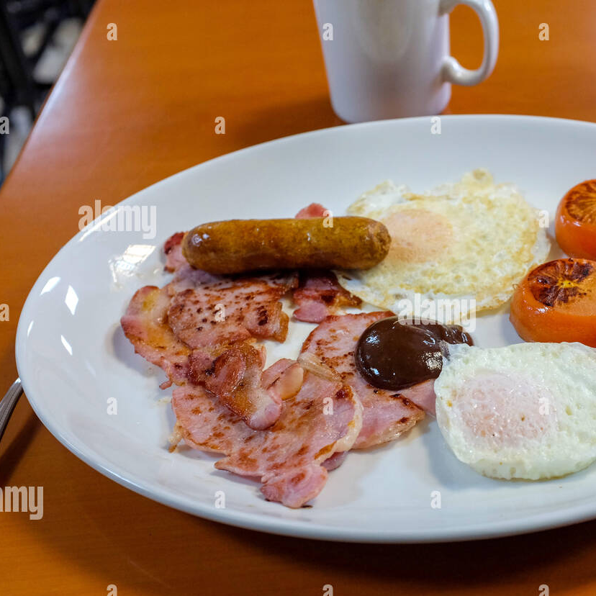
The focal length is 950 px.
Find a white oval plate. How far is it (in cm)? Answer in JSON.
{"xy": [414, 463], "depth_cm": 39.4}
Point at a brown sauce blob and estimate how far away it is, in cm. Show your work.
Pixel: (404, 350)
Endpoints: (355, 364), (468, 334)
Apparent span = √((468 − 355)² + (364 − 334)²) = 117 px
Actual span ≈ 5.3 cm
Depth = focal length × actual span ÷ apparent span = 950 × 5.3 ÷ 117 = 43.0 cm
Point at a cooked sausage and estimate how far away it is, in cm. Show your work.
Pixel: (286, 243)
Endpoints: (181, 247), (389, 241)
Apparent span = √((389 − 181)² + (247 − 241)²) = 208 px
Actual span ≈ 10.1 cm
Depth = focal length × actual span ÷ apparent span = 950 × 10.1 ÷ 208 = 46.1 cm
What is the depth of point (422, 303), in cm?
46.9
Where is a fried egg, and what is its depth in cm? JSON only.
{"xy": [533, 408], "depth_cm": 39.1}
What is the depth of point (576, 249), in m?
0.476
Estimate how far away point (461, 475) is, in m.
0.385
